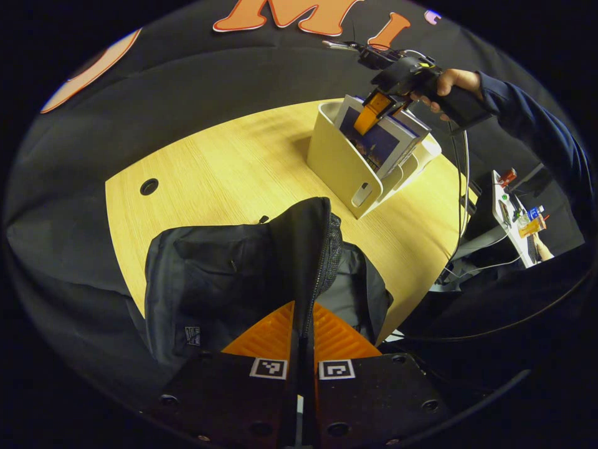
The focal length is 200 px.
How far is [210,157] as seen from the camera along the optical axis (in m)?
0.48

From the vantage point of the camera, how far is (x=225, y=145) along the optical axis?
51.3 centimetres

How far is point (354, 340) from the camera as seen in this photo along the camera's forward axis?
0.09 meters

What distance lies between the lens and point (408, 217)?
50.1cm

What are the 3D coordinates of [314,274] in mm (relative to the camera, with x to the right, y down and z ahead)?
(10, 39, 132)

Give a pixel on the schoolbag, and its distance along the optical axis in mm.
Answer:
(252, 274), 311 mm

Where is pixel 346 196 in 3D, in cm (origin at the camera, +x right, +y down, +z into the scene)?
(11.1, -7.5, 45.7)

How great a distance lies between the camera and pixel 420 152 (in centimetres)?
47.2

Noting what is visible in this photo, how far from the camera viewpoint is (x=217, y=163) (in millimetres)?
478

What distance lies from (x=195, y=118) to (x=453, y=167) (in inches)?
42.02

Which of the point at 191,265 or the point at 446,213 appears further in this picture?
the point at 446,213

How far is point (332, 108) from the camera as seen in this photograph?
383 mm

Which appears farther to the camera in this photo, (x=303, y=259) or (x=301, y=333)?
(x=303, y=259)

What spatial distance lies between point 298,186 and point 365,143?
0.20 metres

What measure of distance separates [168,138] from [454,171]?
112.0 centimetres

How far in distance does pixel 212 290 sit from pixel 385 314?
335 millimetres

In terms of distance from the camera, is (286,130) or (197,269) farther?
(286,130)

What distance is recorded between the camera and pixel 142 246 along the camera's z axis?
34.0cm
